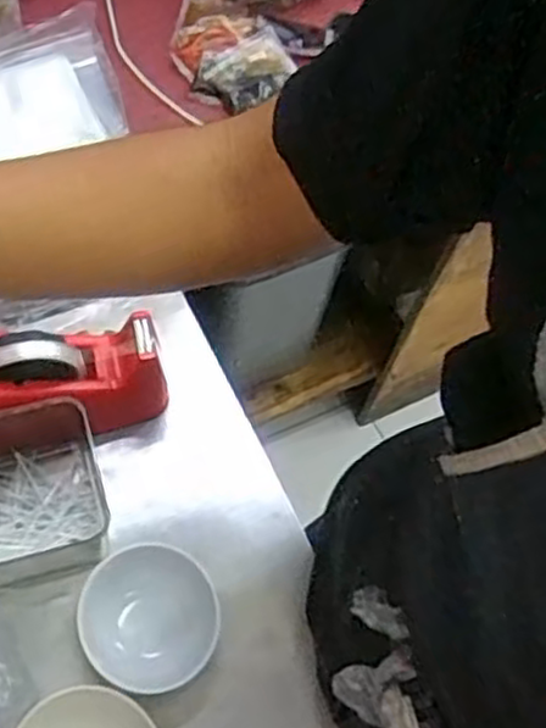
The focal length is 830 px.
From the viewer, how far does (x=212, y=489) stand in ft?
2.316

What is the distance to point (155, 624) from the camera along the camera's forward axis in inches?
24.35

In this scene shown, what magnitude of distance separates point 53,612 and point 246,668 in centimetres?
15.3

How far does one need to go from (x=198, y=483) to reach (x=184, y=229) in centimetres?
34.8

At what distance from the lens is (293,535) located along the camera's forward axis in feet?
2.265

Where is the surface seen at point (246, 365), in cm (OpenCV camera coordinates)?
(-4.7, 0.0, 135.6)

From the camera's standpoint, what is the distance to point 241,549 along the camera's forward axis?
67.3cm

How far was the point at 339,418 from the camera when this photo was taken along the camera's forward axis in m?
1.517

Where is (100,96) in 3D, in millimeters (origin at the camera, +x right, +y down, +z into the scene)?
(-178, -277, 826)

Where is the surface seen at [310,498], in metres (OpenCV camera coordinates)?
(0.058, 0.233, 1.510)

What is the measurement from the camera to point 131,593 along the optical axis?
2.038 feet

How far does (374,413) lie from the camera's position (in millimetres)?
1526

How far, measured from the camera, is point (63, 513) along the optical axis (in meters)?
0.662

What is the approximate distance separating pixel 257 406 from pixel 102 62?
2.133 ft

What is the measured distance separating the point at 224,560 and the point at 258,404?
682 mm

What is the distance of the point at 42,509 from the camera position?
0.660 metres

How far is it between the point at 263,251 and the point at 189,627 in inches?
13.03

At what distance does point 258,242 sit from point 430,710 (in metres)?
0.257
